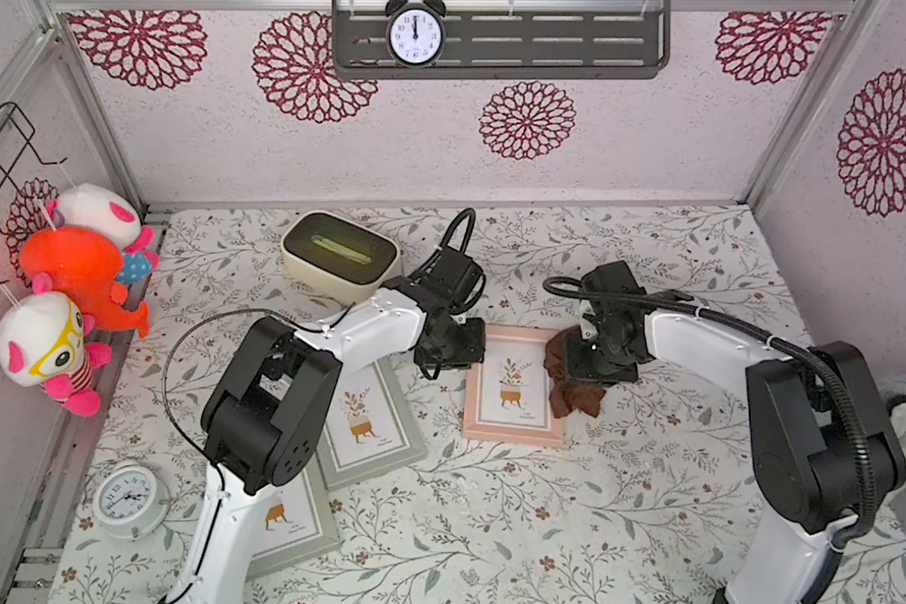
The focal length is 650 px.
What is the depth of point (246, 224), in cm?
121.9
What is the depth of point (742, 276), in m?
1.139
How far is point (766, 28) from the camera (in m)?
1.010
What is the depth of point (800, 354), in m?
0.545
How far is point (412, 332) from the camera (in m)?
0.724
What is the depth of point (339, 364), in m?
0.573
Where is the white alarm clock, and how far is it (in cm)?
(132, 499), 84.8 cm
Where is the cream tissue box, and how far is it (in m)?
(325, 257), 1.079 m
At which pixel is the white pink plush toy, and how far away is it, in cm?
(98, 209), 95.8 cm
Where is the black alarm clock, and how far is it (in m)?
(415, 15), 0.907 m
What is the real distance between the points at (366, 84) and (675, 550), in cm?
83.1
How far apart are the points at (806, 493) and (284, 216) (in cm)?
95.2
